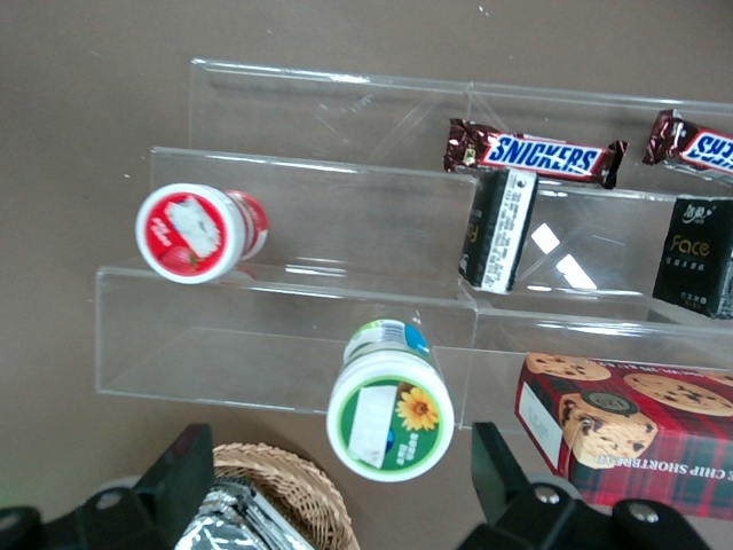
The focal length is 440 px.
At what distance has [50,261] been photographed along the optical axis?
0.414 meters

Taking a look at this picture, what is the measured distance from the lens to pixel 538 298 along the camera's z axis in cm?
33.2

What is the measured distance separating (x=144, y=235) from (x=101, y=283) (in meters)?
0.053

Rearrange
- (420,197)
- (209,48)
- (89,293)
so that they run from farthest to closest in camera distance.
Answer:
(89,293)
(209,48)
(420,197)

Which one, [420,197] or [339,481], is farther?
[339,481]

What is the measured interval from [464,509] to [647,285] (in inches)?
11.10

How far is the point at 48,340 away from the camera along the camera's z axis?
0.425 meters

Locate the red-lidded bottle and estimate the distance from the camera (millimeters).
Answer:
(197, 233), 238 millimeters

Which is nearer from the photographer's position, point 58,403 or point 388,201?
point 388,201

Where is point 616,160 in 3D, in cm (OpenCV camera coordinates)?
(19.7, -9.2, 35.2)

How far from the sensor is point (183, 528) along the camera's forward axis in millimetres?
119

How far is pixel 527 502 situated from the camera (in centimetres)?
9.4

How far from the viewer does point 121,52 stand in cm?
38.6

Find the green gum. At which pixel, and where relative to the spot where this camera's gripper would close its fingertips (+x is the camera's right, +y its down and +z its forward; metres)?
(389, 410), offset (0.017, 0.003, 0.029)

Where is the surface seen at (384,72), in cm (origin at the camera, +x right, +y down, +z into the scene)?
(1.1, -17.9, 38.8)

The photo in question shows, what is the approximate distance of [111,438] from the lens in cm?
44.0

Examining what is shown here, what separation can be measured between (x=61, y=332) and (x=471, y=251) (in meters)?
0.398

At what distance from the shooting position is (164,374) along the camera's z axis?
28.1cm

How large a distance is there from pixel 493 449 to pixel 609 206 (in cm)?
29.8
